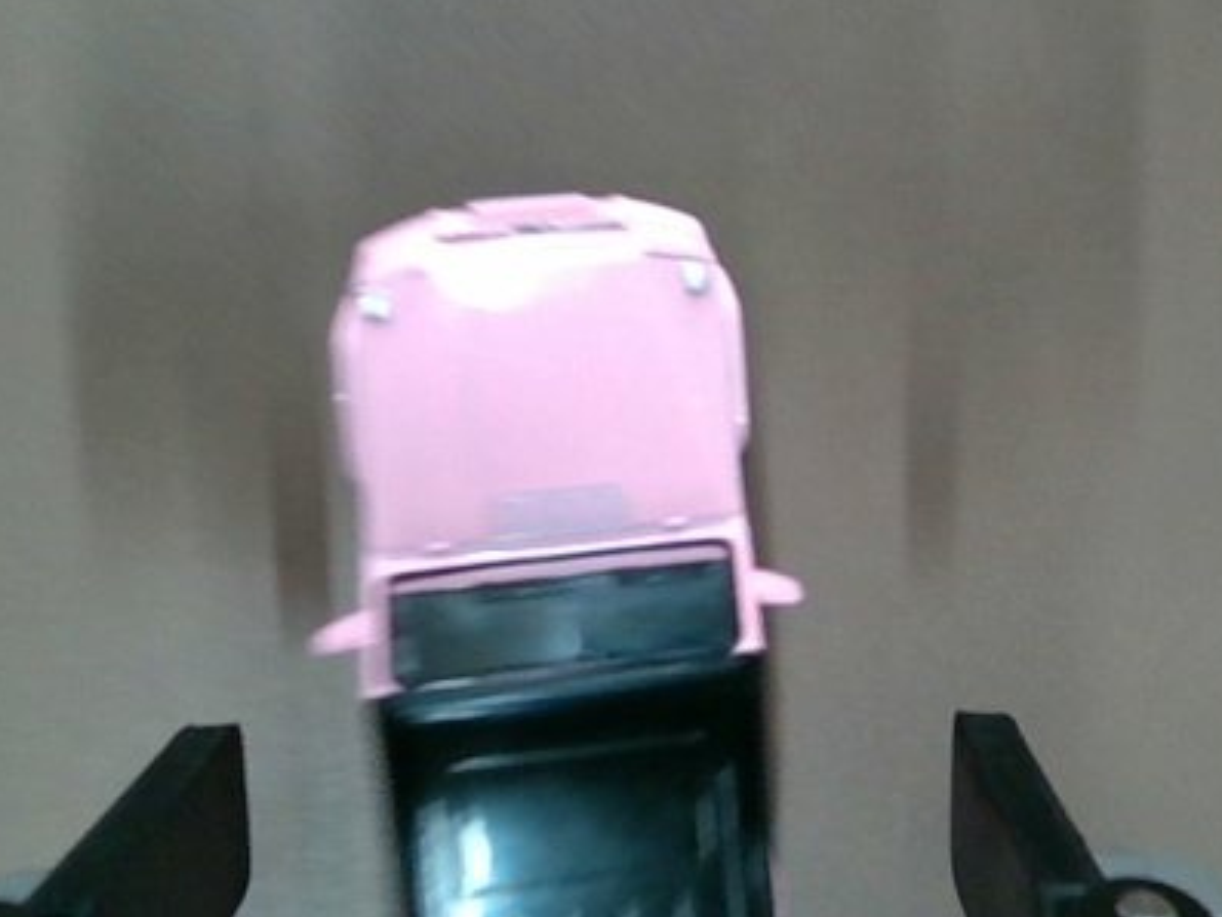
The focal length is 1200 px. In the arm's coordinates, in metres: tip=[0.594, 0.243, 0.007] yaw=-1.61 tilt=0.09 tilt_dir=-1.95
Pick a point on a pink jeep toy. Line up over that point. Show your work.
Pink jeep toy: pixel (558, 463)
Spot straight below the gripper: (605, 744)
Gap right in the picture ~ -0.005 m
Gap up in the picture ~ 0.047 m
Picture right, in the arm's axes = (cos(yaw), sin(yaw)) = (cos(-1.61), sin(-1.61)) = (-0.039, -0.999)
Picture up, in the arm's axes = (-sin(yaw), cos(yaw)) = (0.999, -0.039)
Move = gap right * picture right + gap up * picture up = -0.005 * (-0.039, -0.999) + 0.047 * (0.999, -0.039) = (0.047, 0.003) m
Target = tip + move = (0.594, 0.243) + (0.047, 0.003) = (0.641, 0.246) m
Length of the move = sqrt(0.047**2 + 0.003**2) = 0.047 m
Lined up before the move (within 0.02 m)? 0.047 >= 0.02, so no
